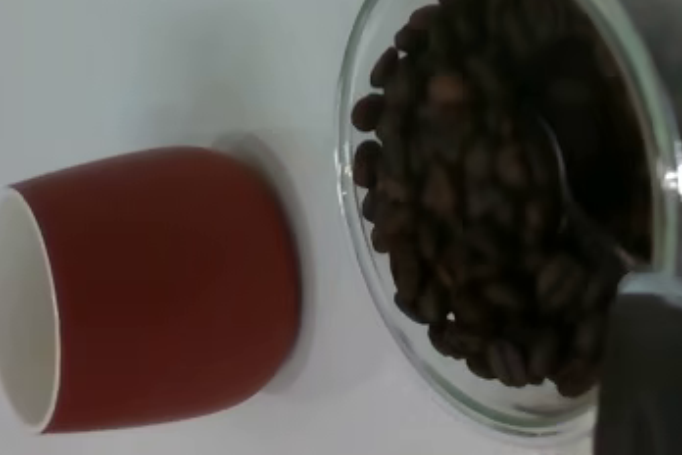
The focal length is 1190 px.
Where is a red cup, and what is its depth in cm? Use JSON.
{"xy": [146, 281], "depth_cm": 37.1}
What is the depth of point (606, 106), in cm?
19.0
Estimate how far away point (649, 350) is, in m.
0.110
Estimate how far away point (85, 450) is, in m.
0.596
